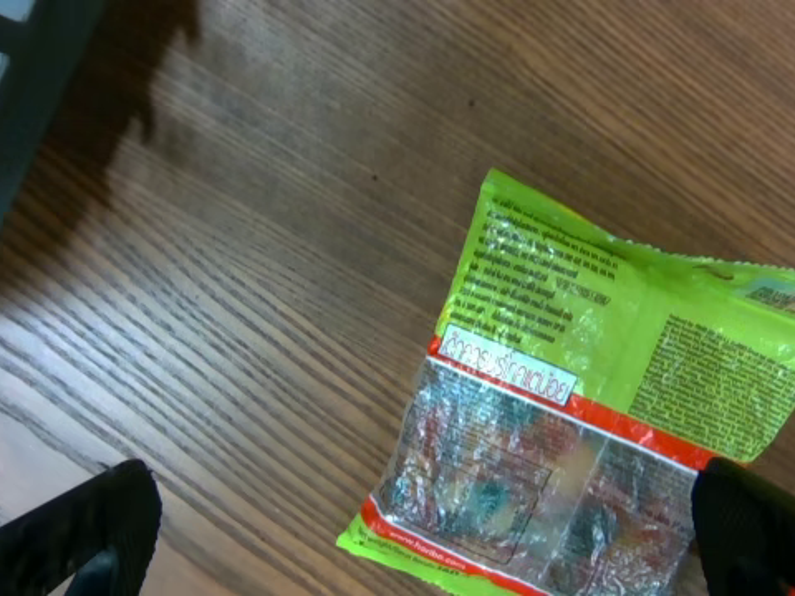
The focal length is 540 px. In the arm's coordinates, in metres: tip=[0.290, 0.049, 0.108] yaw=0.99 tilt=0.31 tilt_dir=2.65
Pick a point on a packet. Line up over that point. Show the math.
Packet: pixel (623, 361)
Going straight down, the gripper lands at: (436, 347)
Error right in the image ≈ 0.066 m
Error up in the image ≈ -0.001 m
Image right, in the arm's axes = (cos(yaw), sin(yaw)) = (cos(0.99), sin(0.99)) = (0.549, 0.836)
Image up, in the arm's axes = (-sin(yaw), cos(yaw)) = (-0.836, 0.549)
Move = error right · image right + error up · image up = 0.066 · (0.549, 0.836) + (-0.001) · (-0.836, 0.549) = (0.037, 0.055) m
Goal = tip + move = (0.290, 0.049) + (0.037, 0.055) = (0.327, 0.104) m
Distance to move = √(0.037² + 0.055²) = 0.066 m
Lined up to begin with (within 0.02 m)? 0.066 ≥ 0.02, so no
